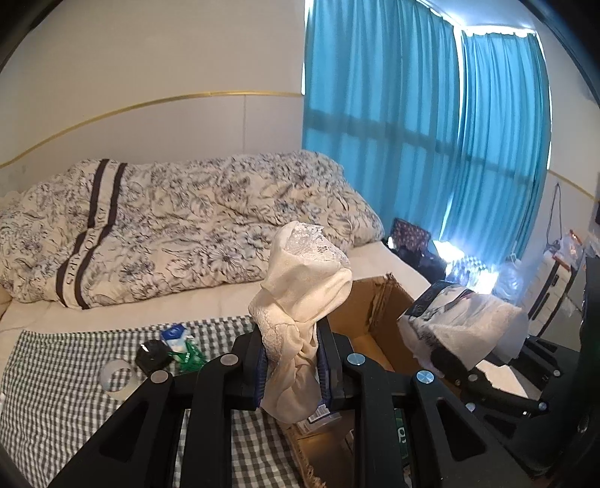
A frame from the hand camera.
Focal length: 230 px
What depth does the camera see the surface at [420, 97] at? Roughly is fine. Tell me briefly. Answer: Somewhere near 127 centimeters.
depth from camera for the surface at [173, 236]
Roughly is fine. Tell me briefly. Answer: I'd estimate 63 centimeters.
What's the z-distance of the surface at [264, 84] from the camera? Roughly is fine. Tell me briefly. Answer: Looks like 99 centimeters.
